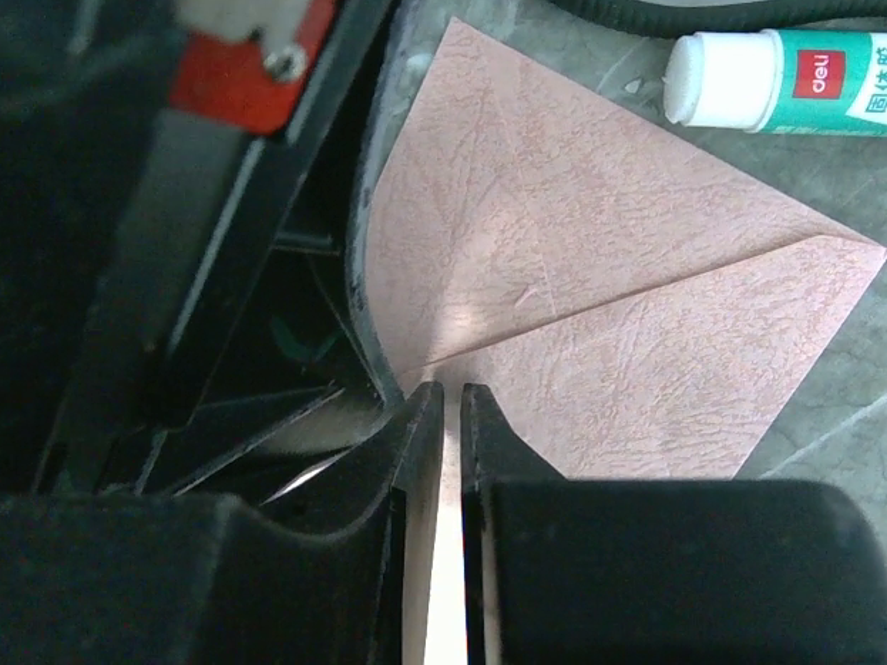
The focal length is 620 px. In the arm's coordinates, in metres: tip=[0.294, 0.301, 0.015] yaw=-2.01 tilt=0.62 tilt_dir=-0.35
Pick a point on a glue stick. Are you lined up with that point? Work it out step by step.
Glue stick: pixel (773, 81)
Going straight down, the gripper lands at: (454, 393)
Gap right in the picture ≈ 0.063 m
Gap up in the picture ≈ 0.070 m
Picture right, in the arm's axes = (cos(yaw), sin(yaw)) = (cos(-2.01), sin(-2.01)) = (-0.425, -0.905)
Picture up, in the arm's axes = (-sin(yaw), cos(yaw)) = (0.905, -0.425)
Move = gap right * picture right + gap up * picture up = 0.063 * (-0.425, -0.905) + 0.070 * (0.905, -0.425) = (0.037, -0.087) m
Target = tip + move = (0.294, 0.301) + (0.037, -0.087) = (0.331, 0.214) m
Distance to move = sqrt(0.037^2 + (-0.087)^2) = 0.095 m
Lined up (within 0.02 m)? 0.095 >= 0.02, so no
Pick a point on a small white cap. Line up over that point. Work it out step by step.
Small white cap: pixel (719, 84)
Going straight down, the gripper lands at: (454, 393)
Gap right in the picture ≈ 0.053 m
Gap up in the picture ≈ 0.070 m
Picture right, in the arm's axes = (cos(yaw), sin(yaw)) = (cos(-2.01), sin(-2.01)) = (-0.425, -0.905)
Picture up, in the arm's axes = (-sin(yaw), cos(yaw)) = (0.905, -0.425)
Move = gap right * picture right + gap up * picture up = 0.053 * (-0.425, -0.905) + 0.070 * (0.905, -0.425) = (0.041, -0.078) m
Target = tip + move = (0.294, 0.301) + (0.041, -0.078) = (0.335, 0.223) m
Distance to move = sqrt(0.041^2 + (-0.078)^2) = 0.088 m
Lined up before moving (within 0.02 m)? 0.088 >= 0.02, so no
